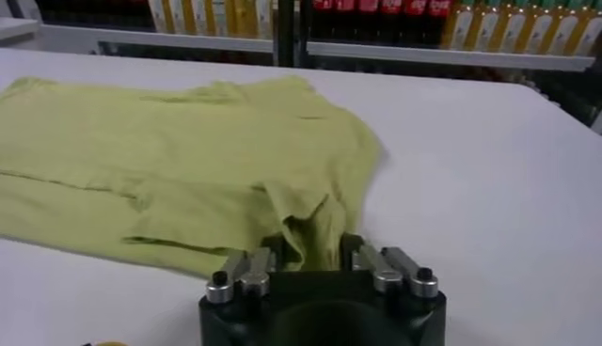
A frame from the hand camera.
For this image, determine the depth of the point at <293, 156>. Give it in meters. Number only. 0.328
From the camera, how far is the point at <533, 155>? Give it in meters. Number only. 0.344
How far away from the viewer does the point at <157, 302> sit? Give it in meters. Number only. 0.199
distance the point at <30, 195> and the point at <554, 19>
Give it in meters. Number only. 1.259
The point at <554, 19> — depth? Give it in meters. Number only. 0.909
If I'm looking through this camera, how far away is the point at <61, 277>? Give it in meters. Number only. 0.209
